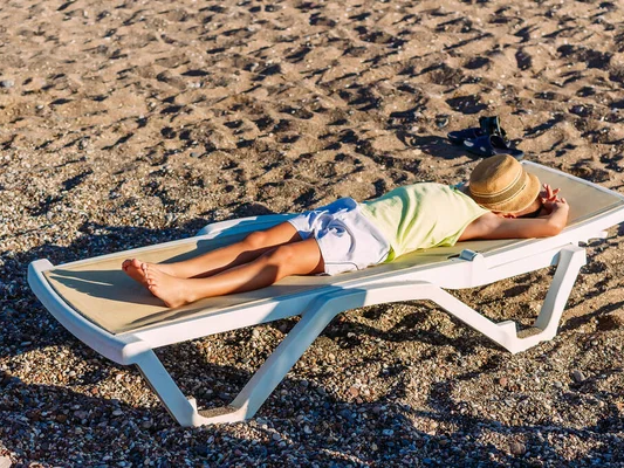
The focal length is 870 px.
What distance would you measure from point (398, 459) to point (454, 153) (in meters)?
3.46

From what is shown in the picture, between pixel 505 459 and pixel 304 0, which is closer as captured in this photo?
pixel 505 459

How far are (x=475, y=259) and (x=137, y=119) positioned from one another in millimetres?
3950

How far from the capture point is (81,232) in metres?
5.58

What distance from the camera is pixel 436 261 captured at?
168 inches

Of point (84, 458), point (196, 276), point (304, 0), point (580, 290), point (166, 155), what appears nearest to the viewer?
point (84, 458)

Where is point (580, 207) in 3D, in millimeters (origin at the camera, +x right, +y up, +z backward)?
(1529, 150, -4950)

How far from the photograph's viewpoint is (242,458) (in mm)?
3465

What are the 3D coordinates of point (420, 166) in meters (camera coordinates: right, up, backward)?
(0.79, 0.49, -6.31)

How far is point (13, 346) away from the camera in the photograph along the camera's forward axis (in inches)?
171

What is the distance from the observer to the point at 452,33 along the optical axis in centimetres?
871

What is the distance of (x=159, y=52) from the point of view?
8722mm

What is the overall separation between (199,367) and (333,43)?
510 cm

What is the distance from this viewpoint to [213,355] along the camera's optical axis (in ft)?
14.4

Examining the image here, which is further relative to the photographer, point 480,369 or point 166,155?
point 166,155

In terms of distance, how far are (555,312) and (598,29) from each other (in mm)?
4977

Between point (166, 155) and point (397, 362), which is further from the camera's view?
point (166, 155)

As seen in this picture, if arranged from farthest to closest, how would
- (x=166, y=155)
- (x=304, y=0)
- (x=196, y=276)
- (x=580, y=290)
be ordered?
(x=304, y=0) → (x=166, y=155) → (x=580, y=290) → (x=196, y=276)

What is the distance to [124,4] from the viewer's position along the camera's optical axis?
33.6 feet

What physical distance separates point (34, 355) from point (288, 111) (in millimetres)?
3627

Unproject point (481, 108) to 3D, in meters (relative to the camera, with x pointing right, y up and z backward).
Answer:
(1.41, 1.04, -7.20)

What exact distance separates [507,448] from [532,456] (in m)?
0.10

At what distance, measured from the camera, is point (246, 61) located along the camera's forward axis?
27.4 feet
